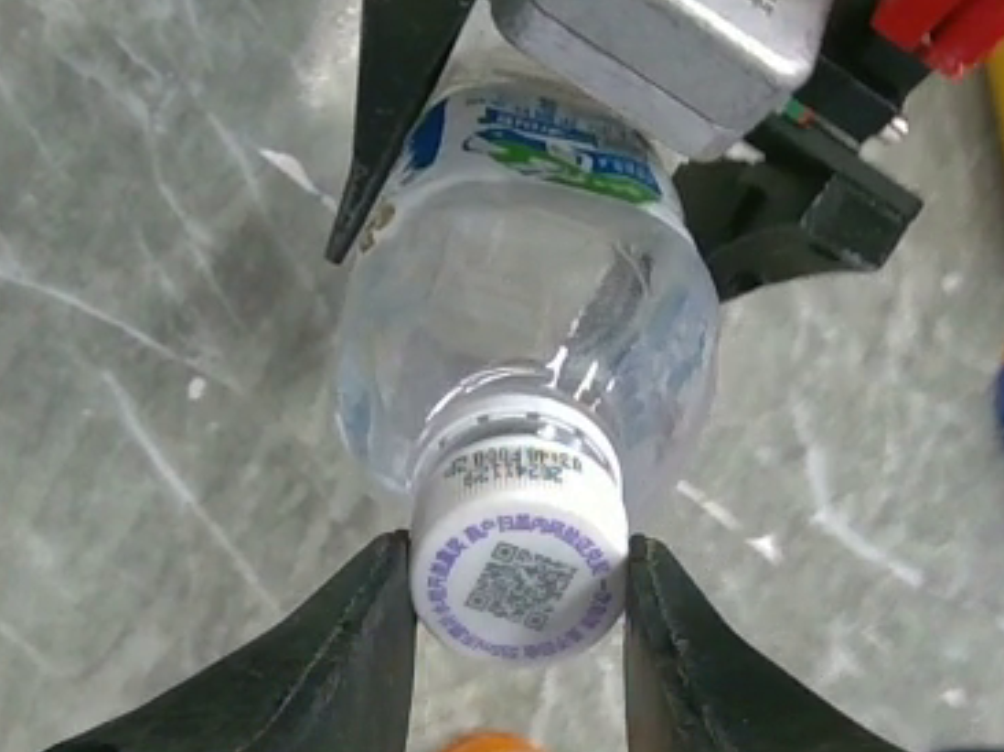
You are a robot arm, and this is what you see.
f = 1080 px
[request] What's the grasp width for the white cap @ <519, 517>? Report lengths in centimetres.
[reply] I'd say 3 centimetres.
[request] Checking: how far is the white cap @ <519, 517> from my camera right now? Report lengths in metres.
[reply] Its depth is about 0.14 metres.
